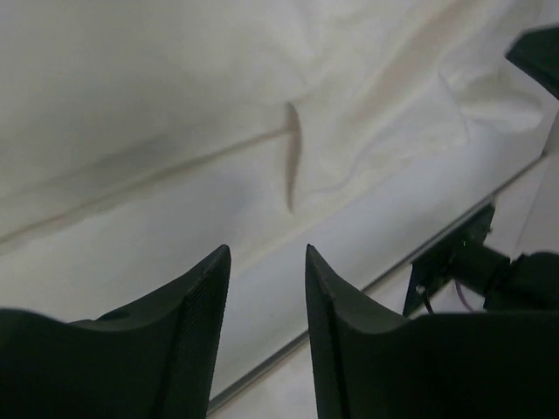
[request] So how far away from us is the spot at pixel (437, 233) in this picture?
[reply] 43.1cm
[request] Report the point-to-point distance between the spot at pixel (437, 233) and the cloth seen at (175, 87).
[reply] 38.0cm
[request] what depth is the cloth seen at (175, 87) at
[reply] 15.4cm
